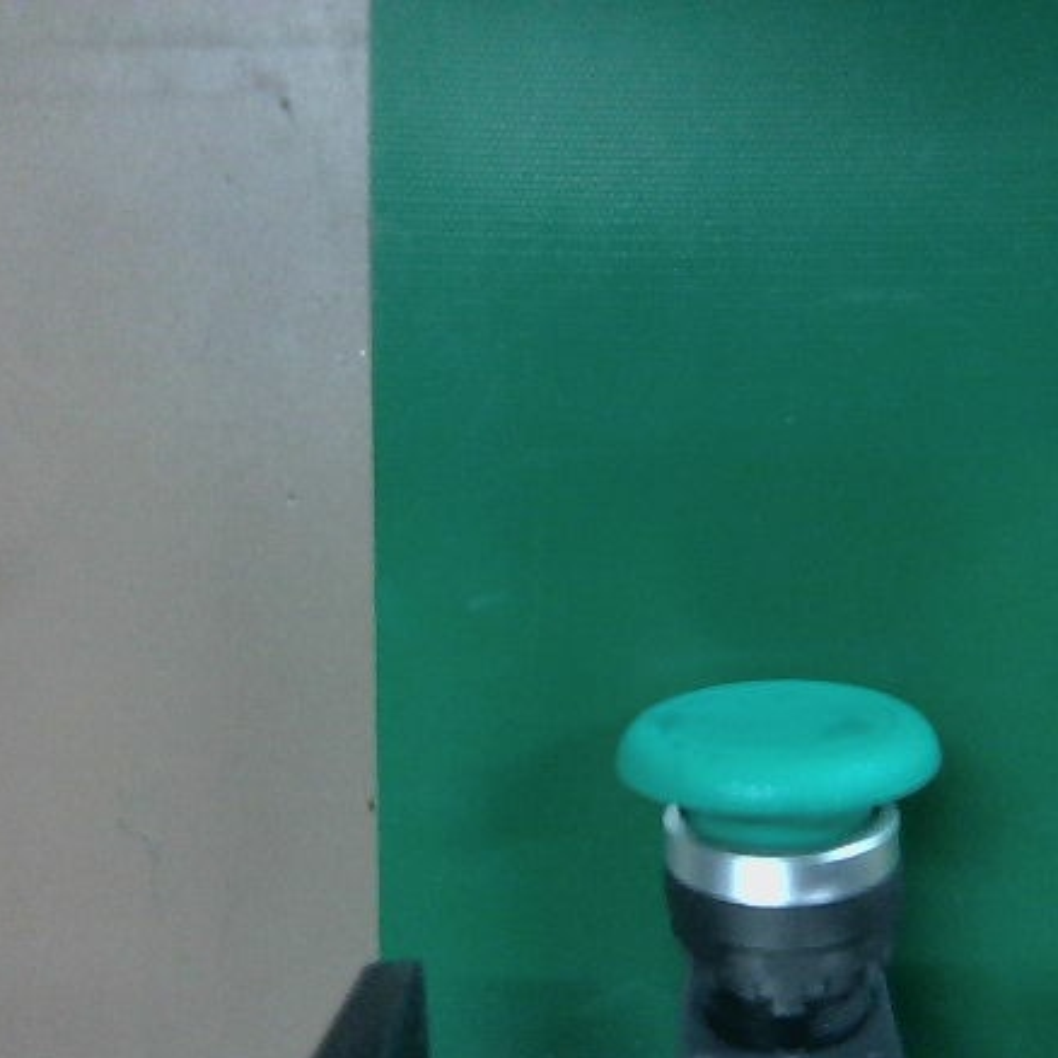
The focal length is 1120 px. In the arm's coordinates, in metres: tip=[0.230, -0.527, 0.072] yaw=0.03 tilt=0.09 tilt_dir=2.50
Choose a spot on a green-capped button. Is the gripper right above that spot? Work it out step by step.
Green-capped button: at (779, 766)
Spot straight below the gripper: (763, 991)
Offset right in the image: about 0.002 m
Offset up in the image: about 0.035 m
Image right, in the arm's axes = (cos(yaw), sin(yaw)) = (cos(0.03), sin(0.03)) = (1.000, 0.030)
Image up, in the arm's axes = (-sin(yaw), cos(yaw)) = (-0.030, 1.000)
Move = offset right * image right + offset up * image up = 0.002 * (1.000, 0.030) + 0.035 * (-0.030, 1.000) = (0.001, 0.035) m
Goal = tip + move = (0.230, -0.527) + (0.001, 0.035) = (0.231, -0.492) m
Distance to move = sqrt(0.001^2 + 0.035^2) = 0.035 m
Lined up (within 0.02 m)? 0.035 >= 0.02, so no
